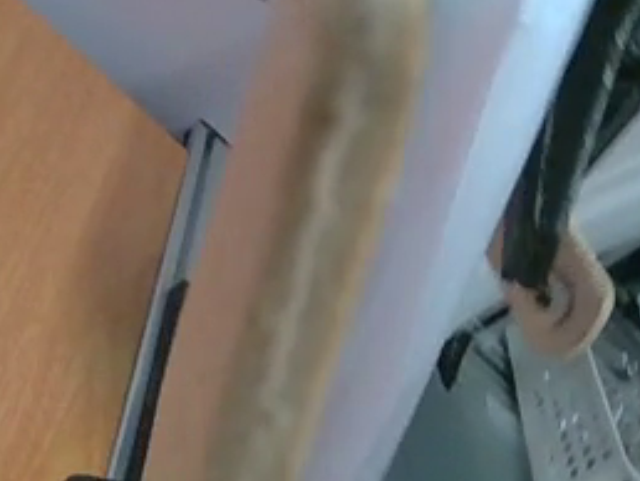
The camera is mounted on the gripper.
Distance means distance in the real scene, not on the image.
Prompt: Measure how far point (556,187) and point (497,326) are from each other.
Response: About 87.4 cm, straight-line.

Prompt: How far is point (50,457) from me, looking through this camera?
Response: About 45.4 cm.

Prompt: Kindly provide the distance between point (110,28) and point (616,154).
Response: roughly 40.6 cm

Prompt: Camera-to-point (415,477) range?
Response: It's 72.6 cm away.

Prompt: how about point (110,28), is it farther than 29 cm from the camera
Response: yes

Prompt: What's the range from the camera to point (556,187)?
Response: Maybe 15.0 cm.

